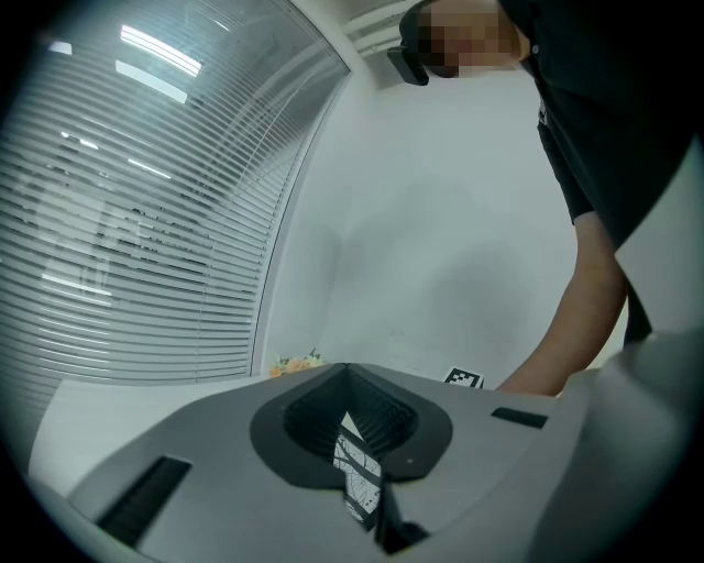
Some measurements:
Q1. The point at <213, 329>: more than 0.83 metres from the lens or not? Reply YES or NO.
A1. NO

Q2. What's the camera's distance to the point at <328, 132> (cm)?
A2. ~59.2 centimetres

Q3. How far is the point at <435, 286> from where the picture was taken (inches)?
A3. ~20.3 inches

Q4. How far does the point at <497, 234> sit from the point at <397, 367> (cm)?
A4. ~56.5 centimetres

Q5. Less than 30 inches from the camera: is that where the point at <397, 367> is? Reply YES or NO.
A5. YES

